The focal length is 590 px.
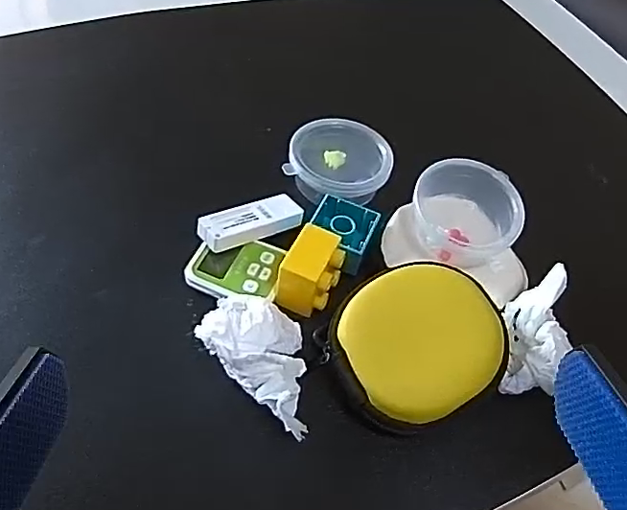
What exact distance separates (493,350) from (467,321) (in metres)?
0.017

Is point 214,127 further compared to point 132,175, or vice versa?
point 214,127

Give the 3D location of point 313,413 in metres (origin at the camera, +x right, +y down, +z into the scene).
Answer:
(0.000, 0.071, 0.258)

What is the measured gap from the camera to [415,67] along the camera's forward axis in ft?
1.467

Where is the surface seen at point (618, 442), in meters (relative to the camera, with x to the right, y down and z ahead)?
(0.051, 0.033, 0.087)

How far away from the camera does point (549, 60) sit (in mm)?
489

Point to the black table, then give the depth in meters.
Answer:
[38, 157], 0.337 meters

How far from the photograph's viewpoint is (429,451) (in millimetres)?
252

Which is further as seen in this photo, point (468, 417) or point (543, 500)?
point (543, 500)

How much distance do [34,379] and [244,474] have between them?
0.157 m

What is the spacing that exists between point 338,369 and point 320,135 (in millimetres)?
151

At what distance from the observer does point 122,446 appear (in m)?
0.236

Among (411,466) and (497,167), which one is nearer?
(411,466)

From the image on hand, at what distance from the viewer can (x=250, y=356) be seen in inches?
9.79

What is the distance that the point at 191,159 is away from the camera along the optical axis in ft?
1.151

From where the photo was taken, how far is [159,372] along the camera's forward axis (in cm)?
26.1

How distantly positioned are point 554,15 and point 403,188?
1.174 feet

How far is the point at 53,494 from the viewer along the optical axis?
21.7 centimetres

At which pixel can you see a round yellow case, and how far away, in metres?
[424,344], 0.246 metres
